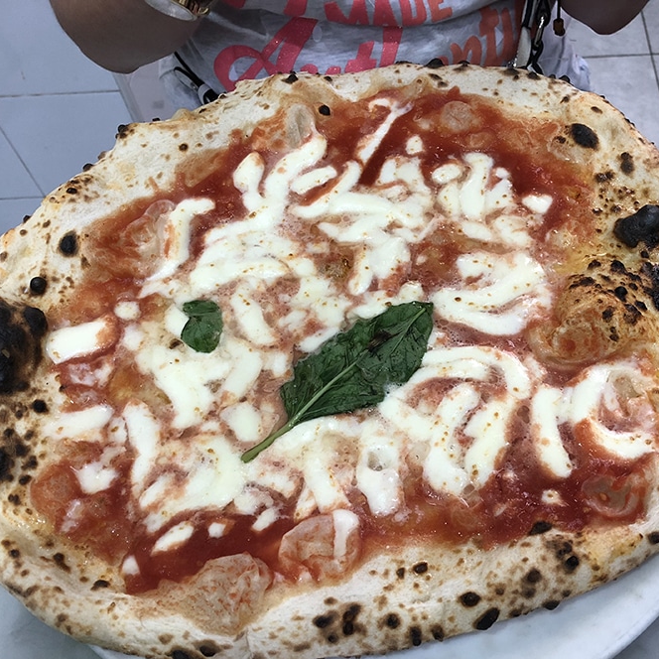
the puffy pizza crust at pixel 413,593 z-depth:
47 cm
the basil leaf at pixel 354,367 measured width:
4 cm
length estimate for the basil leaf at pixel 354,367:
10 cm
